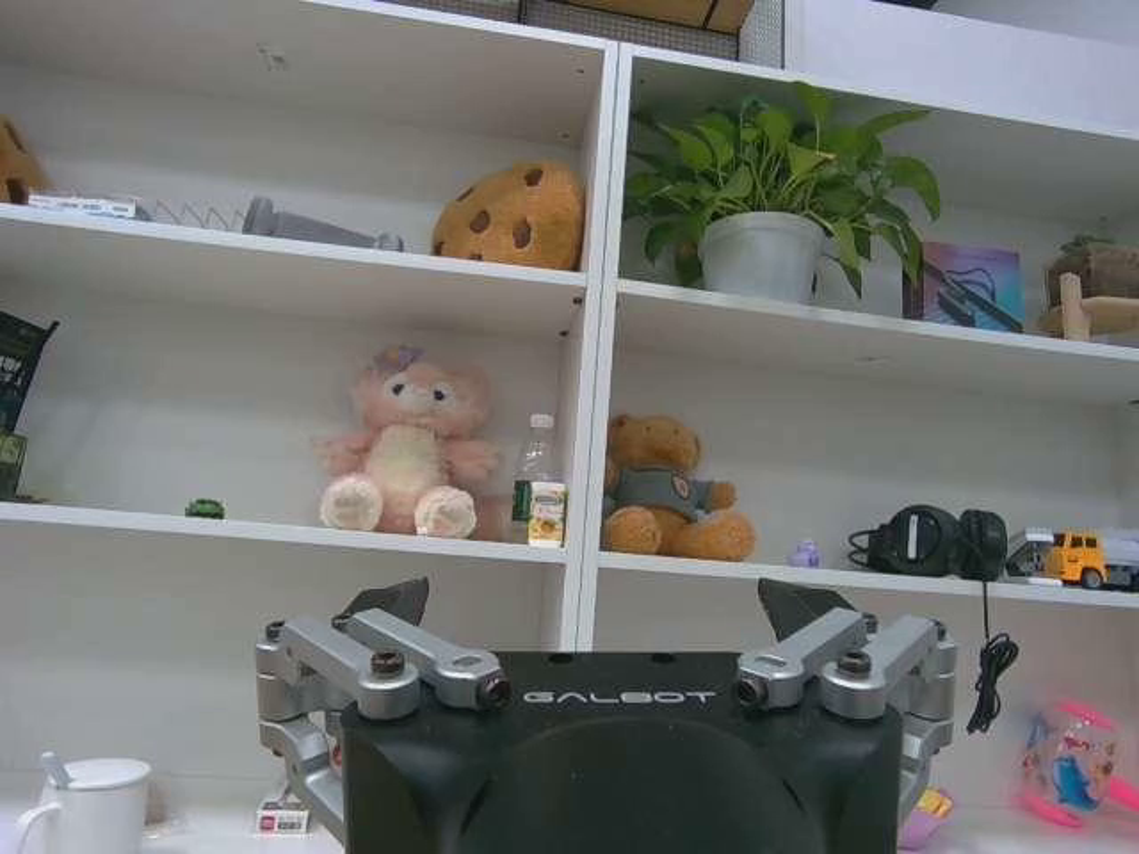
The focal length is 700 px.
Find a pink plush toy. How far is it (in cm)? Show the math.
Location: (404, 472)
Endpoints: (348, 435), (494, 448)
Span in pixels = √((494 − 348)² + (448 − 435)²) = 147 px
Real span ≈ 19.5 cm
Depth = focal length × real span / span in pixels = 700 × 19.5 / 147 = 92.9 cm
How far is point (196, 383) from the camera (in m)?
1.029
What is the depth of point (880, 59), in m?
1.226
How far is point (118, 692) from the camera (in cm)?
94.7
